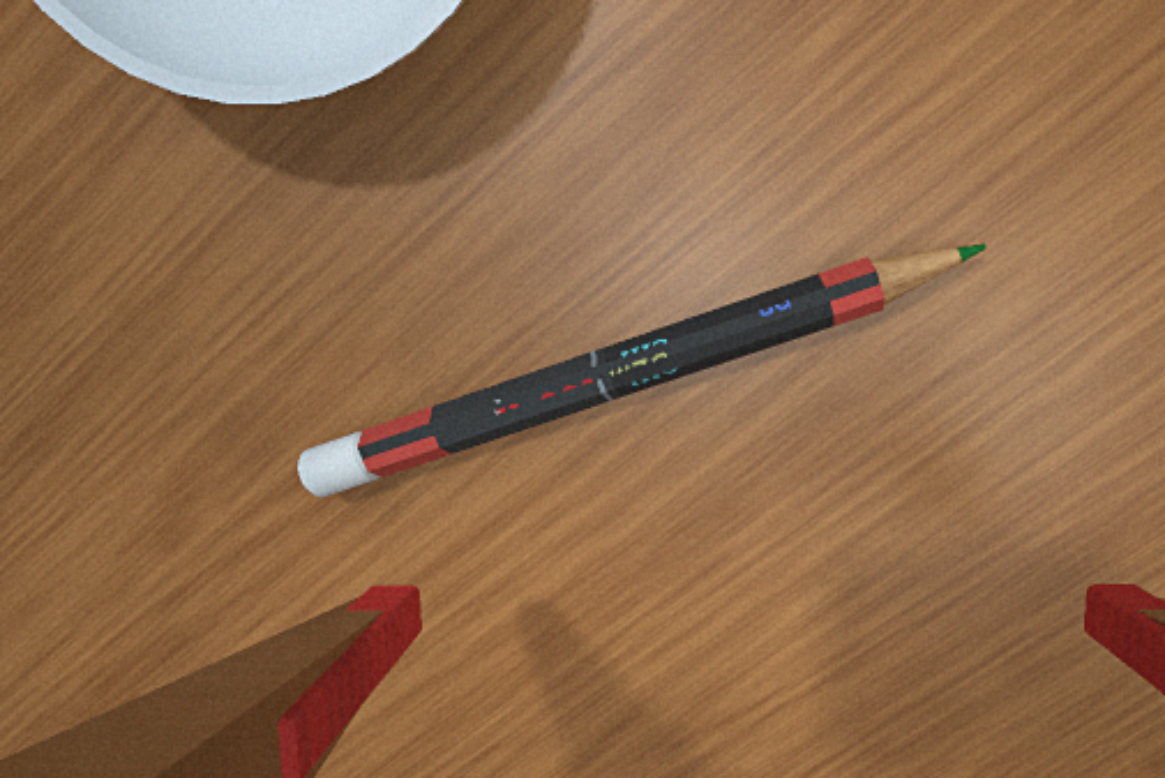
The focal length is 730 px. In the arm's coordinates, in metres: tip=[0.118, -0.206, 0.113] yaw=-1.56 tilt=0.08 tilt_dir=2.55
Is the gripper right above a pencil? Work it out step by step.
Pencil: at (621, 368)
Spot straight below the gripper: (740, 525)
Gap right in the picture ≈ -0.025 m
Gap up in the picture ≈ 0.036 m
Picture right, in the arm's axes = (cos(yaw), sin(yaw)) = (cos(-1.56), sin(-1.56)) = (0.011, -1.000)
Picture up, in the arm's axes = (-sin(yaw), cos(yaw)) = (1.000, 0.011)
Move = gap right × picture right + gap up × picture up = -0.025 × (0.011, -1.000) + 0.036 × (1.000, 0.011) = (0.036, 0.025) m
New position = tip + move = (0.118, -0.206) + (0.036, 0.025) = (0.154, -0.181) m
Length of the move = √(0.036² + 0.025²) = 0.044 m
Lined up (within 0.02 m)? 0.044 ≥ 0.02, so no
